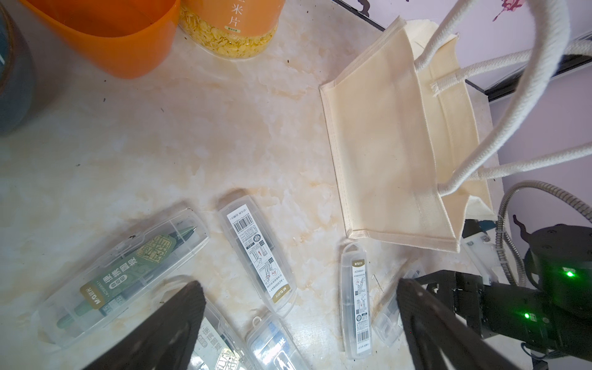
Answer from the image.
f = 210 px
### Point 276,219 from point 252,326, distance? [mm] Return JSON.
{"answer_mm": 117}

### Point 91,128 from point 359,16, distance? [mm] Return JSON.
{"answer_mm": 512}

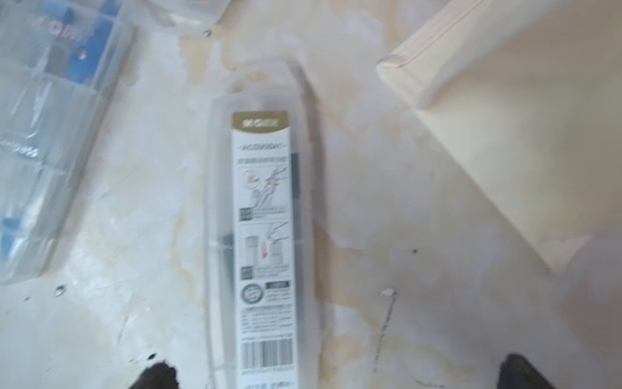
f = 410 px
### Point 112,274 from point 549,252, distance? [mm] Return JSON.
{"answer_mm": 206}

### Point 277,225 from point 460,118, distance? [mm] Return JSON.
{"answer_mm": 99}

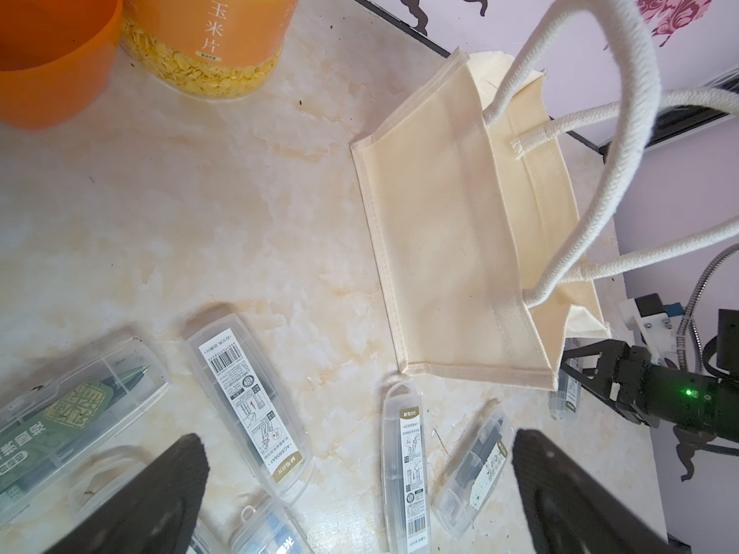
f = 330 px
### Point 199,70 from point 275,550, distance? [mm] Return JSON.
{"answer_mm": 334}

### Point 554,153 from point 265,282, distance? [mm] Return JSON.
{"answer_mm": 272}

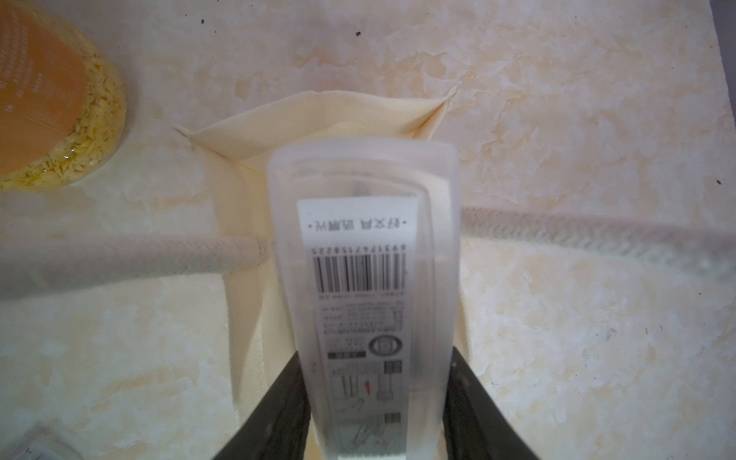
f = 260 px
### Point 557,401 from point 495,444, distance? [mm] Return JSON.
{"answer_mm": 323}

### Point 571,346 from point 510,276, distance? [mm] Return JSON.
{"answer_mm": 109}

